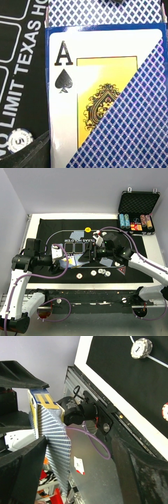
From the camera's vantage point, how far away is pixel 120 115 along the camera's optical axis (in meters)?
0.125

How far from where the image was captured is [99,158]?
10.7 cm

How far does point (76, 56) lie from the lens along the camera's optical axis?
13.7 centimetres

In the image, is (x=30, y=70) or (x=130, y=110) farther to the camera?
(x=30, y=70)

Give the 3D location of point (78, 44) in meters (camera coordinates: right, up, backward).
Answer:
(-0.002, 0.020, -0.139)

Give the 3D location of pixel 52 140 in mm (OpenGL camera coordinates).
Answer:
(-15, -28, -127)

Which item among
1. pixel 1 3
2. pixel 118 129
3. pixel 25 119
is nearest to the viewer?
pixel 118 129

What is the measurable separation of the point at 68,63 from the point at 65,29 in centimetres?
2.0

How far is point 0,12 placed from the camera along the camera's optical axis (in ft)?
1.587

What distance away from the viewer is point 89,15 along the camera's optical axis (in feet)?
0.476

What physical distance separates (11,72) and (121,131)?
35.3 cm

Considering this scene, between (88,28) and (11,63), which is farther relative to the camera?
(11,63)

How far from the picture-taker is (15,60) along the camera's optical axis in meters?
0.452

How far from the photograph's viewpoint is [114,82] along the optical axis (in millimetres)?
130

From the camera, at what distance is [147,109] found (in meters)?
0.124

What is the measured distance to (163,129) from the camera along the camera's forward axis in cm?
12.1

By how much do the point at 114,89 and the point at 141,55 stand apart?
2.3cm

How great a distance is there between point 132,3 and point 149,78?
0.147 feet

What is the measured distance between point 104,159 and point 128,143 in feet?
0.046

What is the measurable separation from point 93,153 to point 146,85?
0.045 metres

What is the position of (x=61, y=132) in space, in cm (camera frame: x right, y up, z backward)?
(-1.1, -2.4, -12.7)

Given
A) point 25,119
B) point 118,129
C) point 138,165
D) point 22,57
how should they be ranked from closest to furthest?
1. point 138,165
2. point 118,129
3. point 25,119
4. point 22,57

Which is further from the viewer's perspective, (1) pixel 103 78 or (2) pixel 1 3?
(2) pixel 1 3
